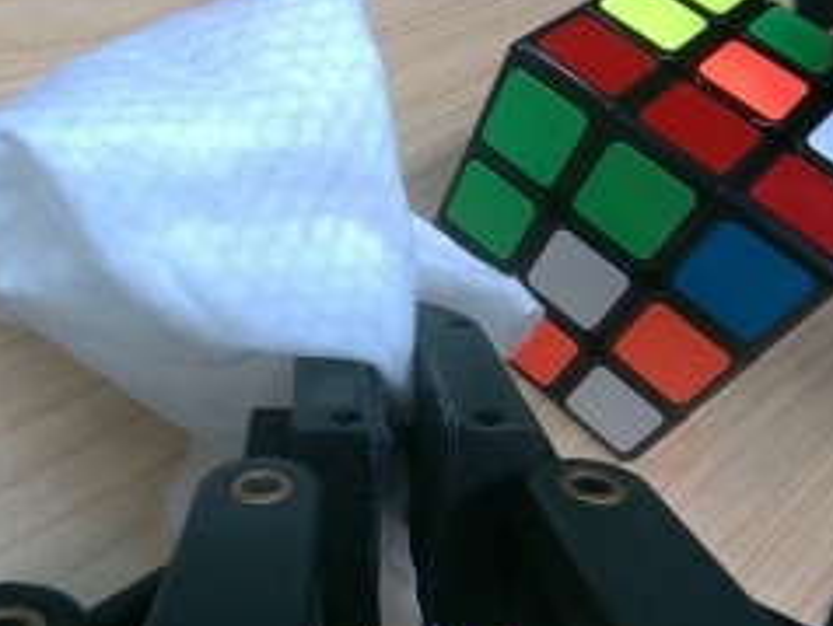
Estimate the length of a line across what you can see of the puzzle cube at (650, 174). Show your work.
Real span ~ 5.6 cm
Edge pixels: (505, 60), (816, 305)
Span in pixels = sqrt((816 - 505)**2 + (305 - 60)**2) = 396 px
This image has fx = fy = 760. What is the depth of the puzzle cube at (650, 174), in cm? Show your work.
Distance = focal length * real span / span in pixels = 760 * 5.6 / 396 = 10.7 cm
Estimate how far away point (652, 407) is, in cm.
13.0
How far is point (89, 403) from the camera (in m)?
0.129
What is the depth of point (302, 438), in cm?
7.1
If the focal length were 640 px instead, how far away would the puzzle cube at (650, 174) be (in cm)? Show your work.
Distance = focal length * real span / span in pixels = 640 * 5.6 / 396 = 9.1 cm
